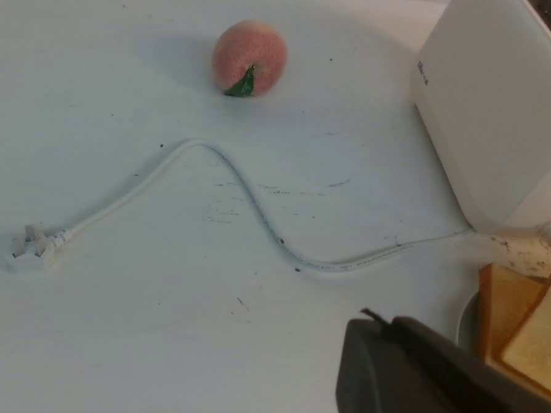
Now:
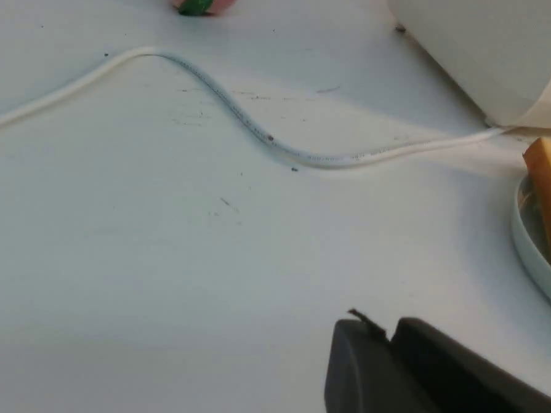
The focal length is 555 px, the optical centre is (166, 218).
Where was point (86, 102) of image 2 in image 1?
[144, 201]
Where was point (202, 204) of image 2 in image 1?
[220, 303]
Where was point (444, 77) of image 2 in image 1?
[449, 162]
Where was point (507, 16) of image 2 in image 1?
[491, 151]
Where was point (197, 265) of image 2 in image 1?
[210, 358]
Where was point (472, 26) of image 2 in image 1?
[467, 145]
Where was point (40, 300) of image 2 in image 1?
[105, 384]
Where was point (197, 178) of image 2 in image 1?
[219, 278]
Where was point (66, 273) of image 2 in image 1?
[122, 362]
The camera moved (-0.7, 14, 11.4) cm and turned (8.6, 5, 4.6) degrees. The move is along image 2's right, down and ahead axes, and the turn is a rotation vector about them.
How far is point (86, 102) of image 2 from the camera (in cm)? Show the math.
In image 1: (144, 201)
Lens distortion: small
Corrected for the turn = (144, 201) rotated by (-8.6, -5, -4.6) degrees = (97, 289)
Disparity in y = 289 - 102 = 187 px
Pixels from centre = 289 - 218 = 71 px
Depth = (focal length · move down - pixels from centre · move ahead) / disparity = (555 · 14 - 71 · 11.4) / 187 = (7770 - 809.4) / 187 = 6960.6 / 187 = 37.2 cm
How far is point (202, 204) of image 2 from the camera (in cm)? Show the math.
In image 1: (220, 303)
Lens distortion: small
Corrected for the turn = (220, 303) rotated by (-8.6, -5, -4.6) degrees = (183, 387)
Disparity in y = 387 - 204 = 183 px
Pixels from centre = 387 - 218 = 169 px
Depth = (focal length · move down - pixels from centre · move ahead) / disparity = (555 · 14 - 169 · 11.4) / 183 = (7770 - 1926.6) / 183 = 5843.4 / 183 = 31.9 cm
